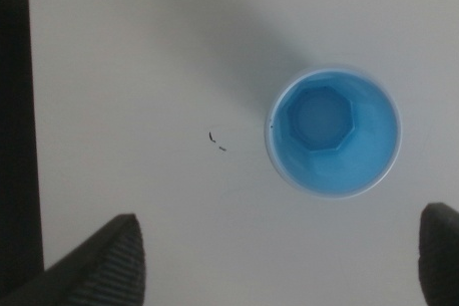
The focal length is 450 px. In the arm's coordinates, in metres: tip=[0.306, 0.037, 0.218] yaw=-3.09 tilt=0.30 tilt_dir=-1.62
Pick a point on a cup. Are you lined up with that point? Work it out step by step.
Cup: pixel (335, 133)
Going straight down, the gripper lands at: (268, 155)
Offset right in the picture ~ 0.046 m
Offset up in the picture ~ 0.014 m
Picture right, in the arm's axes = (cos(yaw), sin(yaw)) = (cos(-3.09), sin(-3.09)) = (-0.999, -0.052)
Picture up, in the arm's axes = (-sin(yaw), cos(yaw)) = (0.052, -0.999)
Move = offset right * picture right + offset up * picture up = 0.046 * (-0.999, -0.052) + 0.014 * (0.052, -0.999) = (-0.045, -0.016) m
Goal = tip + move = (0.306, 0.037) + (-0.045, -0.016) = (0.261, 0.021) m
Distance to move = sqrt((-0.045)**2 + (-0.016)**2) = 0.048 m
Lined up (within 0.02 m)? 0.048 >= 0.02, so no
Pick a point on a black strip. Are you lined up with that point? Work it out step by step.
Black strip: pixel (4, 118)
Going straight down, the gripper lands at: (268, 155)
Offset right in the picture ~ -0.184 m
Offset up in the picture ~ 0.030 m
Picture right, in the arm's axes = (cos(yaw), sin(yaw)) = (cos(-3.09), sin(-3.09)) = (-0.999, -0.052)
Picture up, in the arm's axes = (-sin(yaw), cos(yaw)) = (0.052, -0.999)
Move = offset right * picture right + offset up * picture up = -0.184 * (-0.999, -0.052) + 0.030 * (0.052, -0.999) = (0.185, -0.020) m
Goal = tip + move = (0.306, 0.037) + (0.185, -0.020) = (0.491, 0.017) m
Distance to move = sqrt(0.185**2 + (-0.020)**2) = 0.186 m
Lined up (within 0.02 m)? 0.186 >= 0.02, so no
